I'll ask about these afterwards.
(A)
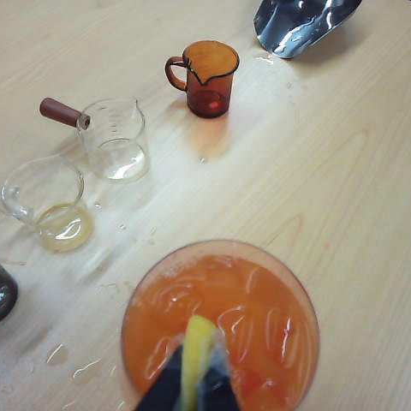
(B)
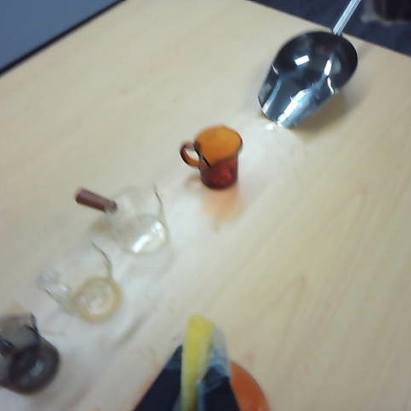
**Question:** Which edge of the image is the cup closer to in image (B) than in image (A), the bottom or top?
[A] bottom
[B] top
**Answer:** [A] bottom

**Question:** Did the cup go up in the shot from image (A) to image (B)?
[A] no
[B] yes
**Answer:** [A] no

